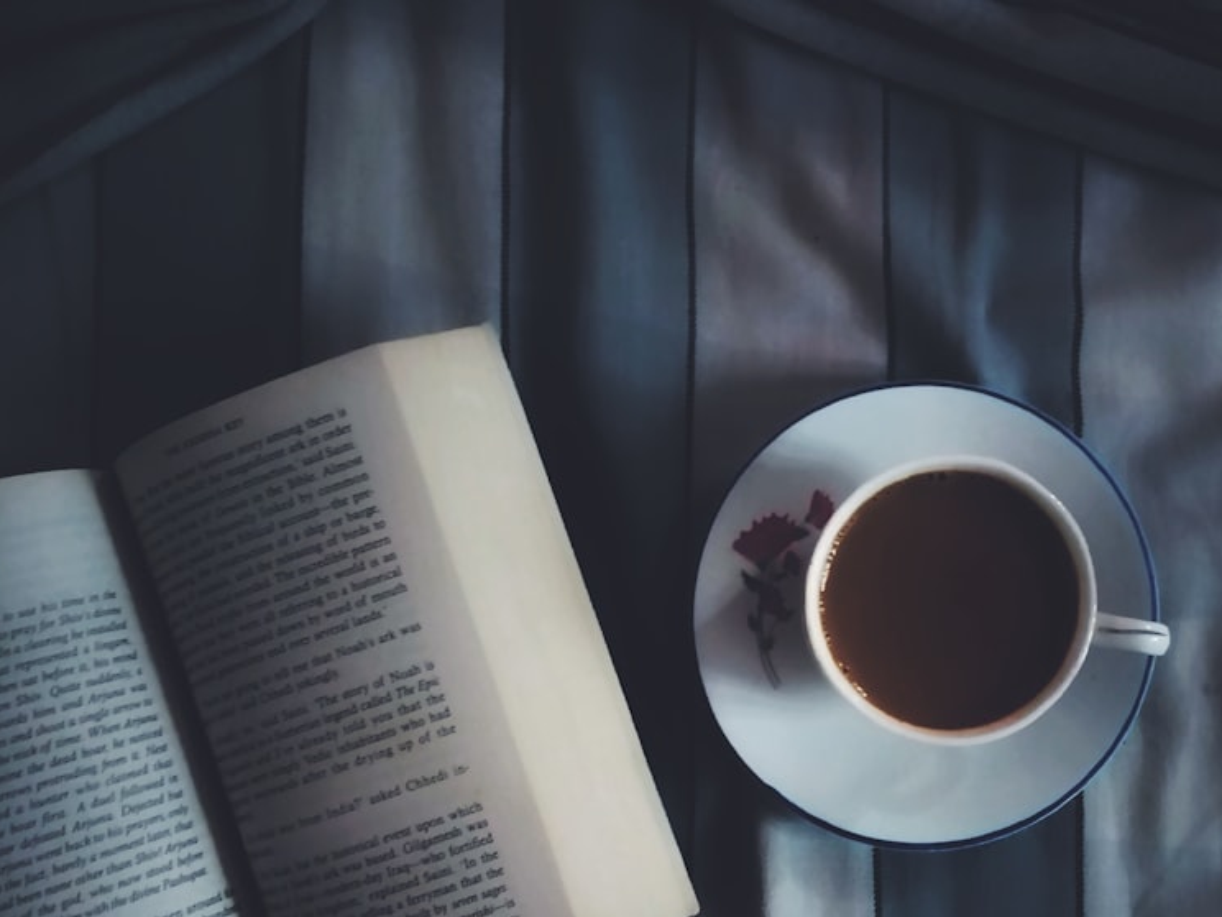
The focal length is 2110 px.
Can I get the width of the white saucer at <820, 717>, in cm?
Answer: About 14.5 centimeters.
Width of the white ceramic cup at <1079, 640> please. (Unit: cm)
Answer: About 8.5 centimeters.
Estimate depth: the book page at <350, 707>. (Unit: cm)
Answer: About 61.7 centimeters.
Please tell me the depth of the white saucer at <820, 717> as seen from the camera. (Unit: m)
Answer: About 0.666 meters.
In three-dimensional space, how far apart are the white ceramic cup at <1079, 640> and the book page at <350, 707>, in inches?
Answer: About 8.5 inches.
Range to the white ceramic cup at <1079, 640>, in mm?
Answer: About 629 millimeters.
